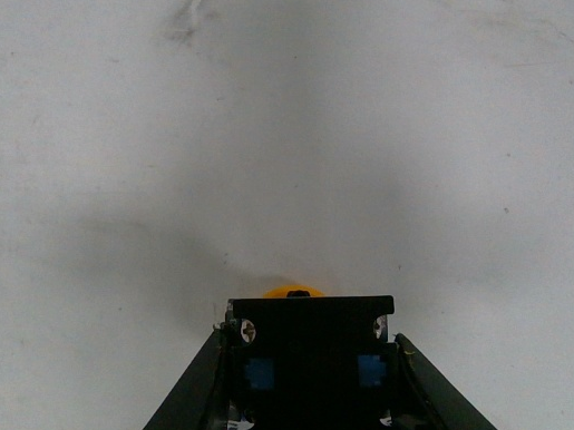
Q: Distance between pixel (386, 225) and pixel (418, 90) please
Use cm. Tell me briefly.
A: Straight-line distance, pixel (386, 225) to pixel (418, 90): 6 cm.
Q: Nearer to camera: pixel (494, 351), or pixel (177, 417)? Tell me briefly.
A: Of pixel (494, 351) and pixel (177, 417), nearest the camera position is pixel (177, 417).
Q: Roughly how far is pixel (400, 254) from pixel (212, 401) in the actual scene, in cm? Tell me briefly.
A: Measured point to point, pixel (400, 254) and pixel (212, 401) are 12 cm apart.
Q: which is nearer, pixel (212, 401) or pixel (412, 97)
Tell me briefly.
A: Of the two, pixel (212, 401) and pixel (412, 97), the one nearest the camera is pixel (212, 401).
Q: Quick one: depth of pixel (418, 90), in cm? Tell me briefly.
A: The depth of pixel (418, 90) is 19 cm.
